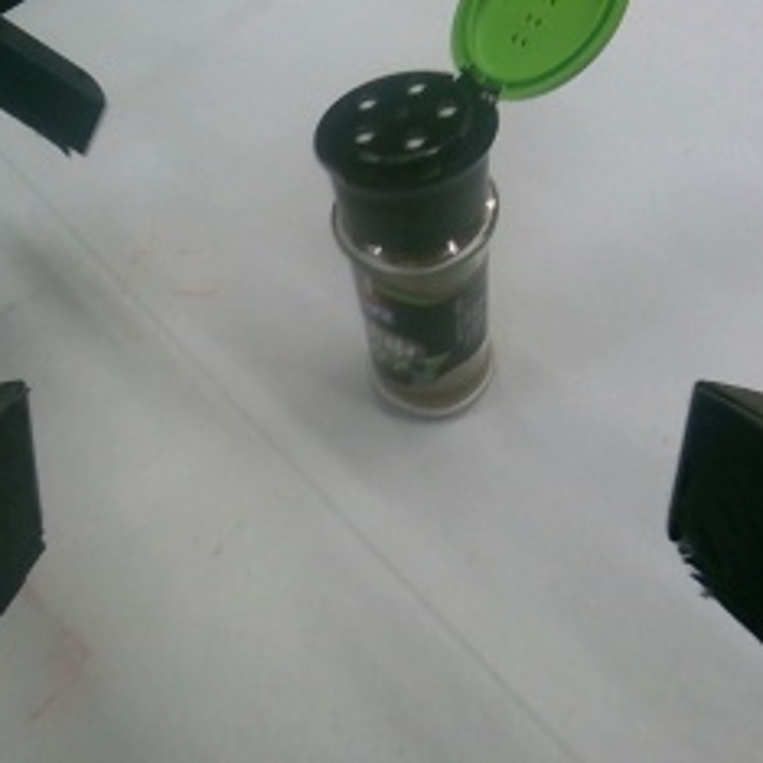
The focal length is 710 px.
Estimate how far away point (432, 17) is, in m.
0.352
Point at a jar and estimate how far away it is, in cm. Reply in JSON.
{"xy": [415, 255], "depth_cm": 16.9}
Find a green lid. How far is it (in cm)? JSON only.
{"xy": [542, 30], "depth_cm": 15.6}
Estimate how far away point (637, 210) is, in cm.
26.2
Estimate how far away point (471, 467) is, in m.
0.222
